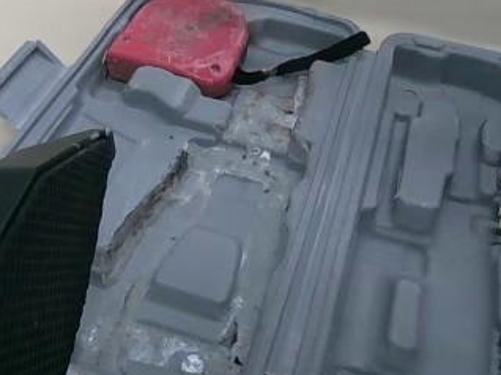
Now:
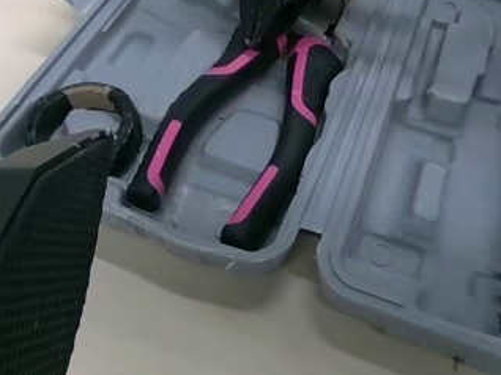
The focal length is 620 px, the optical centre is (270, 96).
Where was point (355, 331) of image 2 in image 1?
out of view
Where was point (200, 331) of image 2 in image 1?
out of view
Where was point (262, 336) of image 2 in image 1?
out of view
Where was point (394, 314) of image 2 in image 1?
out of view
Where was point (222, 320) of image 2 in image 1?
out of view
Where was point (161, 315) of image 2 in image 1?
out of view
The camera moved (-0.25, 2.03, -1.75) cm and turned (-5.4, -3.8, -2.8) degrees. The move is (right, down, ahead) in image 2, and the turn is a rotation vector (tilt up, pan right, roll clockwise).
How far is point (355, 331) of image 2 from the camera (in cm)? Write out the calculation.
Match in image 1: out of view, so can't triangulate
Estimated depth ~ 20.0 cm
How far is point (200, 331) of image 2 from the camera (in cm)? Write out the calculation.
Match in image 1: out of view, so can't triangulate
Estimated depth ~ 19.9 cm
